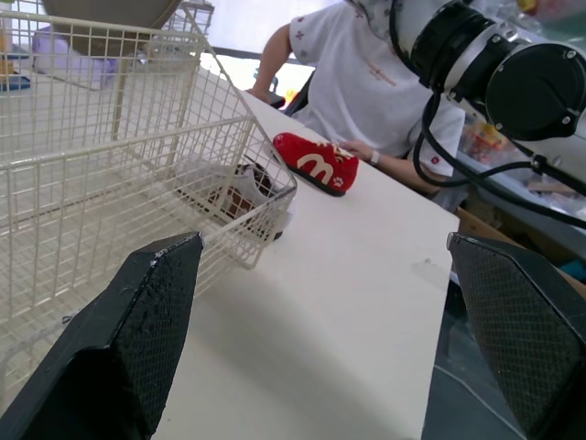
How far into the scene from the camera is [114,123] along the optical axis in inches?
15.31

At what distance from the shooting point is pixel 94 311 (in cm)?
6.1

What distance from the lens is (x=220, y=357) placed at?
0.965 ft

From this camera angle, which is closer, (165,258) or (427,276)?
(165,258)

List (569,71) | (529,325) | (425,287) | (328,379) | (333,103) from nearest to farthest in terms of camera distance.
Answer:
(529,325) < (569,71) < (328,379) < (425,287) < (333,103)

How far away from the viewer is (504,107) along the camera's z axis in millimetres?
239

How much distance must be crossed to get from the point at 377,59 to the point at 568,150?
74.9 cm

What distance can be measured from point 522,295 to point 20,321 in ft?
1.001

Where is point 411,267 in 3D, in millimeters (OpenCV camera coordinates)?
(171, 70, 528)

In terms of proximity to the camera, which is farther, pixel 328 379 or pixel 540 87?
pixel 328 379

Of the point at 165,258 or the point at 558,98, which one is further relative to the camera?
the point at 558,98

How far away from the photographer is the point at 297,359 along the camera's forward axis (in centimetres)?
32.2

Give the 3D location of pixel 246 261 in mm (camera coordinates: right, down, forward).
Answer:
(-52, 46, 395)

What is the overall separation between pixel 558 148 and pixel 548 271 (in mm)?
213

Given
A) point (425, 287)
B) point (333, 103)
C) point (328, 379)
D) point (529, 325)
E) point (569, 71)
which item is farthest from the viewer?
point (333, 103)

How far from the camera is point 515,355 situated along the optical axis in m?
0.071

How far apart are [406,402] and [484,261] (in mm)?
302

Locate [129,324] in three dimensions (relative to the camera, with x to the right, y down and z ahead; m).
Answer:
(-0.028, 0.018, 0.060)

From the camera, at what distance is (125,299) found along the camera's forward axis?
0.206ft

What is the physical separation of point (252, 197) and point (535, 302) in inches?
13.99

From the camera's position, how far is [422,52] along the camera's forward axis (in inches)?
10.97

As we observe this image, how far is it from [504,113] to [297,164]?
39.0 cm

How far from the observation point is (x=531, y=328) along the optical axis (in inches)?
2.65
